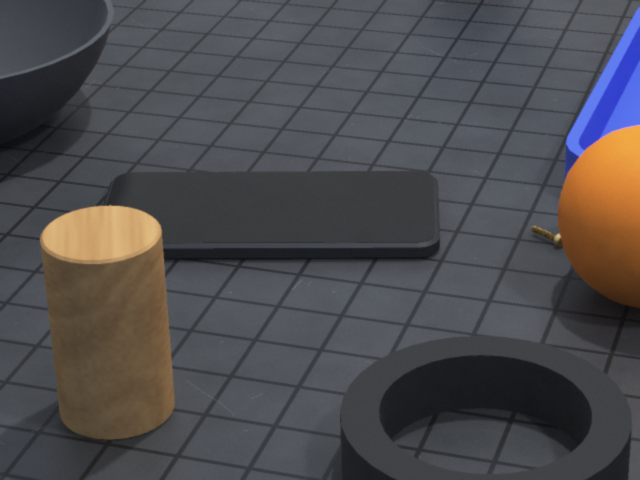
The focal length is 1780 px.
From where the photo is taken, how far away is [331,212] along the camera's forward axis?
811 millimetres

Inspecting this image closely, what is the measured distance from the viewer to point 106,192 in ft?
2.798

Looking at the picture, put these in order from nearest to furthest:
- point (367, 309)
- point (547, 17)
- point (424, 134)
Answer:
point (367, 309)
point (424, 134)
point (547, 17)

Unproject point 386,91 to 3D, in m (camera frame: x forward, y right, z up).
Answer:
(0.950, 0.036, 0.079)

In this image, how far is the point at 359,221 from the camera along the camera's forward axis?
0.802 m

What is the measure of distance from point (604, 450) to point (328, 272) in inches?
7.81

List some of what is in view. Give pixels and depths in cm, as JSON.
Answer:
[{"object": "cylinder", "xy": [108, 321], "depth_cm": 64.4}]

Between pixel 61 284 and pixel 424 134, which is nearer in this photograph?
pixel 61 284

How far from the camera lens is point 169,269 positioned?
0.784 meters

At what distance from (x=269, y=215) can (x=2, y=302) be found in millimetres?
128

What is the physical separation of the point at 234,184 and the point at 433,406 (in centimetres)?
20.3

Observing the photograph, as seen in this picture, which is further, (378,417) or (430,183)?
(430,183)

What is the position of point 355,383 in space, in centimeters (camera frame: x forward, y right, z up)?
(65.5, 1.3, -5.3)

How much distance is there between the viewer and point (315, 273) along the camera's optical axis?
77.8 centimetres

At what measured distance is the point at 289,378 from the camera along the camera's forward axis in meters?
0.704

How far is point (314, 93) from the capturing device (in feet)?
3.118

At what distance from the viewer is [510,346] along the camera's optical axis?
2.216 ft

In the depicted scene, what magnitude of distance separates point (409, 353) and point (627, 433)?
0.304 feet
